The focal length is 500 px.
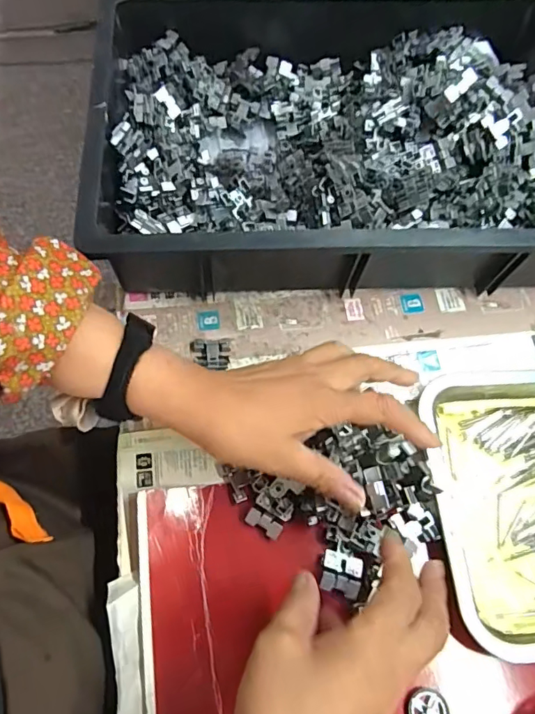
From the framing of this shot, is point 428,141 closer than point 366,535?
No

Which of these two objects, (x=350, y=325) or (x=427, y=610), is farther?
(x=350, y=325)

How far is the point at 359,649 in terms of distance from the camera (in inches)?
9.91

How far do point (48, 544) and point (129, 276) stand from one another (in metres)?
0.234

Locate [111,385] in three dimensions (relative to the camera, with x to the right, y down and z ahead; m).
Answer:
(-0.100, 0.019, 0.309)

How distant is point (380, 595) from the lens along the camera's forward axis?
27.7 centimetres

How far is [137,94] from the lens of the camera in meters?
0.496

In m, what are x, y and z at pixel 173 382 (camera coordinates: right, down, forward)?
(-0.061, 0.017, 0.314)

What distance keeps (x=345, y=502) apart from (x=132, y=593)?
16.8cm

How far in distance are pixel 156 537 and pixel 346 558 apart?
0.465 feet

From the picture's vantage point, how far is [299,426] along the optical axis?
0.328 m

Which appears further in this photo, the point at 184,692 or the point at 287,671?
the point at 184,692

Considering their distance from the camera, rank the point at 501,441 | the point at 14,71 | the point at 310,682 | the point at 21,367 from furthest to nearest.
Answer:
the point at 14,71 → the point at 501,441 → the point at 21,367 → the point at 310,682

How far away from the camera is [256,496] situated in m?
0.381

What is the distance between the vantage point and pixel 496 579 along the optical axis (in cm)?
37.9

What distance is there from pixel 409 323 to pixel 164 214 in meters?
0.242

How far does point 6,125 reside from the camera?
1502 mm

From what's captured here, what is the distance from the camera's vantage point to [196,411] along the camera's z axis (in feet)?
1.035

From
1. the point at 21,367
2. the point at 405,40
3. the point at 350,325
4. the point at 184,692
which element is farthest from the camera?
the point at 405,40

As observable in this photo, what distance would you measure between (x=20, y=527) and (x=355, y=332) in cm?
32.6

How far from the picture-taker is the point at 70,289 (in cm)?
29.5

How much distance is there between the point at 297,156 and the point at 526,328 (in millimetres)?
275

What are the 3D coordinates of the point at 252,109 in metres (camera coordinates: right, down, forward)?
(-0.019, -0.258, 0.546)
